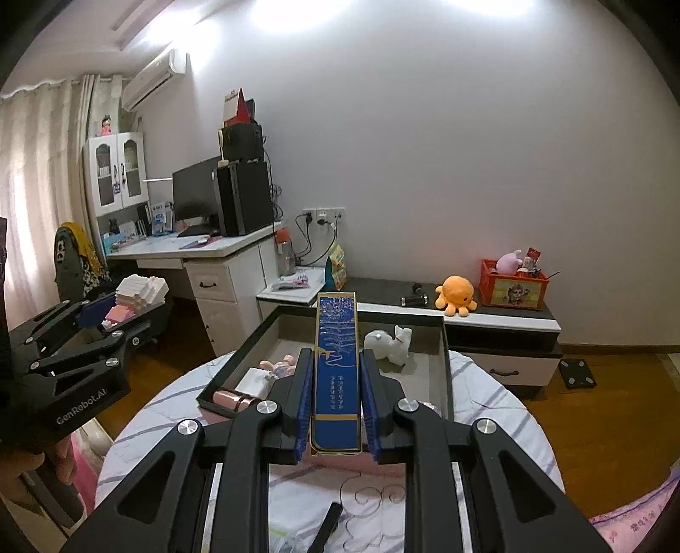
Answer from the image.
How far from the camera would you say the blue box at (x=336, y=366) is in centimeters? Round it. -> Approximately 10 centimeters
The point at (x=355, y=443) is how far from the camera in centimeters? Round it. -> Approximately 8 centimeters
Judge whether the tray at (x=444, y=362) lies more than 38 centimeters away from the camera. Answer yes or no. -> No
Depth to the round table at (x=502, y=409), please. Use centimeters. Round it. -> Approximately 26 centimeters
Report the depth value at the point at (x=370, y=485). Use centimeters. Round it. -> Approximately 20 centimeters
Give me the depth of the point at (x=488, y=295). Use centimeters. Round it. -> Approximately 104 centimeters
